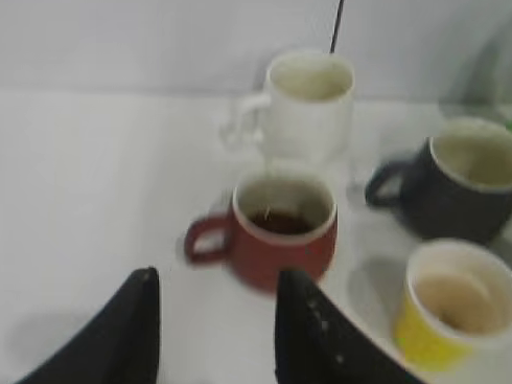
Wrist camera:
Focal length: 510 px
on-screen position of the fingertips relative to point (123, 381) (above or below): above
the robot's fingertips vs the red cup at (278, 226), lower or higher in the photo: lower
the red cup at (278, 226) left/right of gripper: right
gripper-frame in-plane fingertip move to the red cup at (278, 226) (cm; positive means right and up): (6, -13)
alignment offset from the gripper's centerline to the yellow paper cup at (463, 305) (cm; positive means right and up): (18, -14)
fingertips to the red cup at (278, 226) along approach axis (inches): 11
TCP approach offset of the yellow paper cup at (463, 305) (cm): 21
